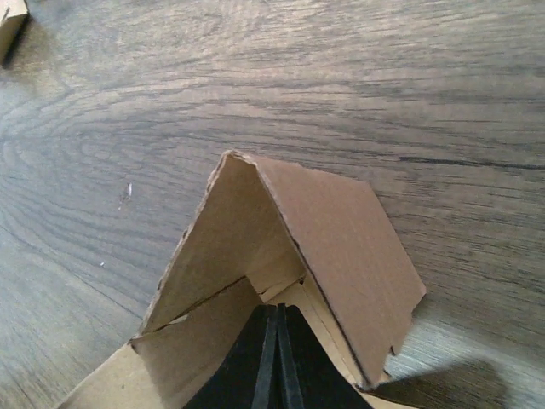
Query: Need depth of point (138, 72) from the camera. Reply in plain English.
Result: Around 247 millimeters.
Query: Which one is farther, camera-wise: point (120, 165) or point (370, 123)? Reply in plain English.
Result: Point (120, 165) is further.
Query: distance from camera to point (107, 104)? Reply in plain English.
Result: Depth: 269 millimeters.
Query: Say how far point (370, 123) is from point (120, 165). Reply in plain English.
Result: I'd say 191 millimeters.
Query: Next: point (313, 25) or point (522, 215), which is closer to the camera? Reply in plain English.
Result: Should be point (522, 215).
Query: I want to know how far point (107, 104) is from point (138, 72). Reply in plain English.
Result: Around 44 millimeters.
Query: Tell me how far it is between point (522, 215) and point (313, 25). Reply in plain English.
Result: Best guess: 124 millimeters.
